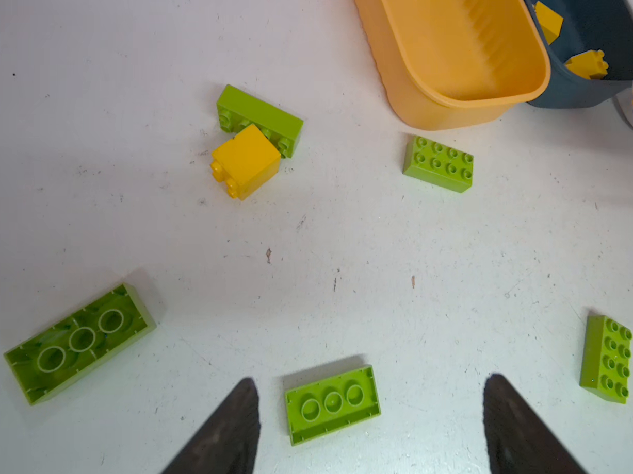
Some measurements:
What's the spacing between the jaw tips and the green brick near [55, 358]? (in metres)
0.210 m
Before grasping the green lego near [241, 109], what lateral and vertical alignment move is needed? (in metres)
Left by 0.093 m, then up by 0.029 m
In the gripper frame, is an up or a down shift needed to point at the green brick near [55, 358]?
Down
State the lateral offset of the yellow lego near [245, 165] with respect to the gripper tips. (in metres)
Left by 0.086 m
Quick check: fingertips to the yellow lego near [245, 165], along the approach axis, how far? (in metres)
0.179 m
